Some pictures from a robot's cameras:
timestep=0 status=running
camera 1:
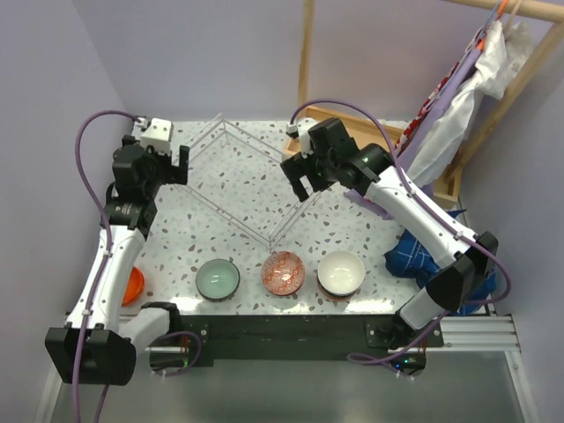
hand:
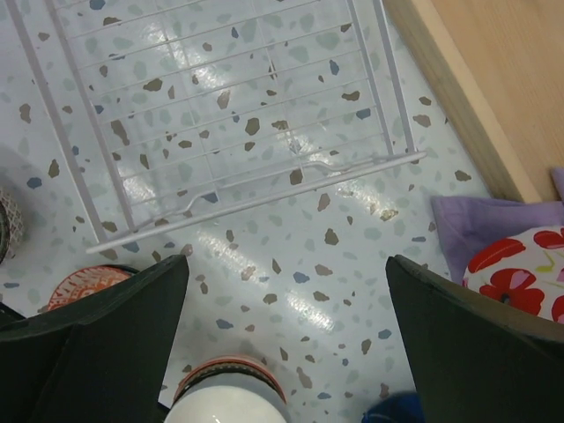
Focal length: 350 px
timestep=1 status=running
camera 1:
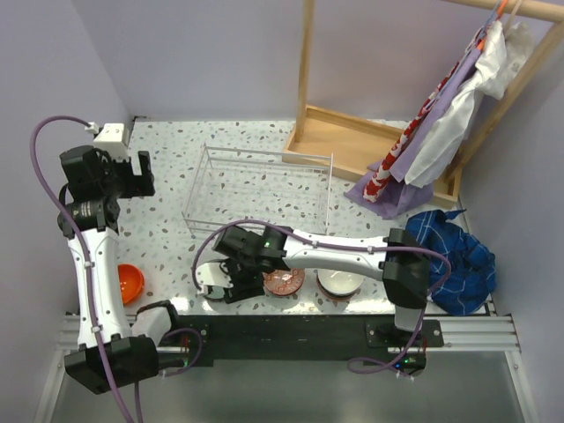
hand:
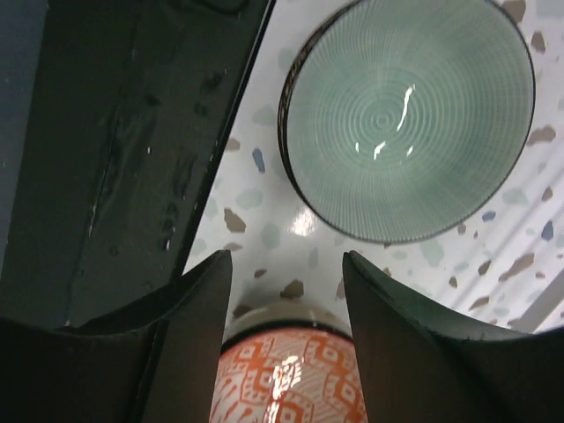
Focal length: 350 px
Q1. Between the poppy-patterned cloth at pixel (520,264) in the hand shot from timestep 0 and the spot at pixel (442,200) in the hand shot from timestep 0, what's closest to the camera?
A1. the poppy-patterned cloth at pixel (520,264) in the hand shot from timestep 0

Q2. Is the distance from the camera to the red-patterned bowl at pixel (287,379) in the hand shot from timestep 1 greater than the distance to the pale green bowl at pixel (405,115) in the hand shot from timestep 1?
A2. yep

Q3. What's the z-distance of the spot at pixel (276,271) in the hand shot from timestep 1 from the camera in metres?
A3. around 0.254 metres

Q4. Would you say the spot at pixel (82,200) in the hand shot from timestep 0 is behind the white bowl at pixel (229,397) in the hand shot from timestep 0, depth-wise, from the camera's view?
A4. yep

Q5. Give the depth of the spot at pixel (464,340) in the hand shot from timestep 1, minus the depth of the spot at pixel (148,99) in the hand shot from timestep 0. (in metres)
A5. -0.314 metres

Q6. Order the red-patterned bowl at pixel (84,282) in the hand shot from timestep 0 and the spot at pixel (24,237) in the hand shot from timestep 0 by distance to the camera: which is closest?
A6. the red-patterned bowl at pixel (84,282) in the hand shot from timestep 0

